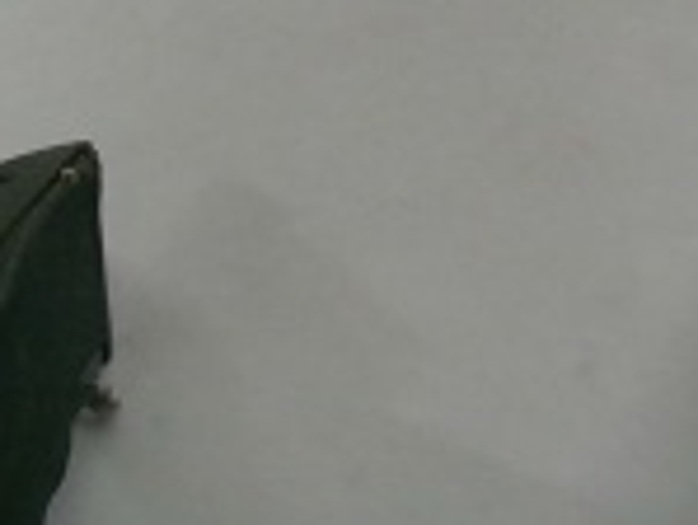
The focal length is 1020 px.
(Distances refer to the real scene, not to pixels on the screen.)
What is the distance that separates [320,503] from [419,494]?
1.0 centimetres

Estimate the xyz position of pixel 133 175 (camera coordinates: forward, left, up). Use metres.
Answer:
(0.122, 0.025, 0.010)

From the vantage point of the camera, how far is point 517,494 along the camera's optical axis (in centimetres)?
10.7

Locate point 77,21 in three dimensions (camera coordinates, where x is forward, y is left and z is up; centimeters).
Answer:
(12.9, 3.5, 3.1)

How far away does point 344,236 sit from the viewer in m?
0.118

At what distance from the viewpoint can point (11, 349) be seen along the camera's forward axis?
0.074m

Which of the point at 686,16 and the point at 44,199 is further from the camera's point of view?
the point at 686,16

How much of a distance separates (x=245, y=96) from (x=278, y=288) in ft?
0.083

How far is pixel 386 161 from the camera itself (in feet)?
0.398

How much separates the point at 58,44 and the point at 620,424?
0.268 ft

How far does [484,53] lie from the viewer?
12.6 centimetres

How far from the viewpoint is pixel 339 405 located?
0.111 m

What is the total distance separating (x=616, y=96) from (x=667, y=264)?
0.074 ft

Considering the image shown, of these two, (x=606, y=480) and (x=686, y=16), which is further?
(x=686, y=16)

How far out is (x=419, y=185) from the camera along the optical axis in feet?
0.394

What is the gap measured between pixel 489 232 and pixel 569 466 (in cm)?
2.7

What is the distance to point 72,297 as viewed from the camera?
0.086 meters

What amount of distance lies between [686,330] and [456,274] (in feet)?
0.086

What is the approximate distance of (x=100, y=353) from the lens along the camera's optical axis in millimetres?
107

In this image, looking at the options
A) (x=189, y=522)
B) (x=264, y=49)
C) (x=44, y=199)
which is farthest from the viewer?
(x=264, y=49)

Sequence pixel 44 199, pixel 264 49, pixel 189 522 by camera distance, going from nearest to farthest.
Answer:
pixel 44 199 < pixel 189 522 < pixel 264 49

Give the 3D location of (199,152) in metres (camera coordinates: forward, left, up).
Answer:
(0.122, 0.018, 0.013)
